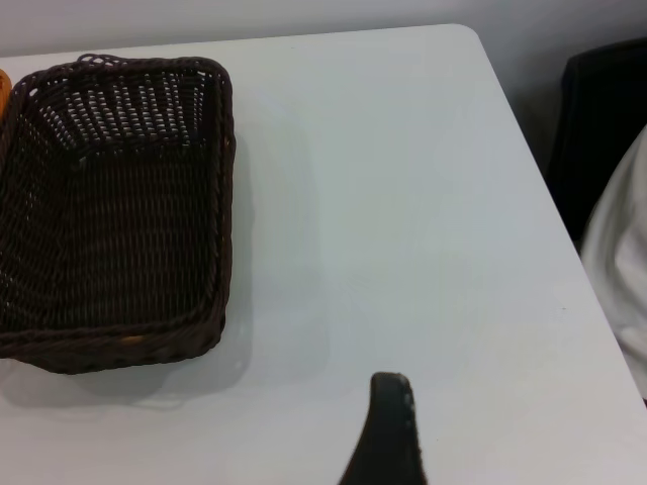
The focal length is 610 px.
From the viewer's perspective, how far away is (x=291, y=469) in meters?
0.459

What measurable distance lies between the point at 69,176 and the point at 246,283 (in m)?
0.223

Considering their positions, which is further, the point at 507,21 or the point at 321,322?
the point at 507,21

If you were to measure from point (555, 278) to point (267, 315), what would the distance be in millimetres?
260

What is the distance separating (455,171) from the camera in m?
0.626

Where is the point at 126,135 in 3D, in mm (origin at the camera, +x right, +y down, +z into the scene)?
(-200, -117, 646)

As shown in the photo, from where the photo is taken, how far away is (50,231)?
56.9 cm

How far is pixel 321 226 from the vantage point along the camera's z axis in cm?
58.6

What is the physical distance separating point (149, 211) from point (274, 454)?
0.265 meters

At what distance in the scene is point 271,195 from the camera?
1.991 feet

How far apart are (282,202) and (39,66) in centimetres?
38.0

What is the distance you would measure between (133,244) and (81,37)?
0.349 metres

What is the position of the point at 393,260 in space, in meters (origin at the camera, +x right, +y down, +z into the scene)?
(0.070, 0.011, 0.565)

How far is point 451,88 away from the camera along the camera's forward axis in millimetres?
697

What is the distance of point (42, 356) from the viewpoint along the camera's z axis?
43.7 cm

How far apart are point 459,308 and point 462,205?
116 mm

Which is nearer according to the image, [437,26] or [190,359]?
[190,359]

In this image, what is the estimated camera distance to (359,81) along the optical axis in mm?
702

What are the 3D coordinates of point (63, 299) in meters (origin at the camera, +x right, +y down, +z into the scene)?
(-0.222, 0.045, 0.541)

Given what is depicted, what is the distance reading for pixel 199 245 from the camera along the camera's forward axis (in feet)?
1.883
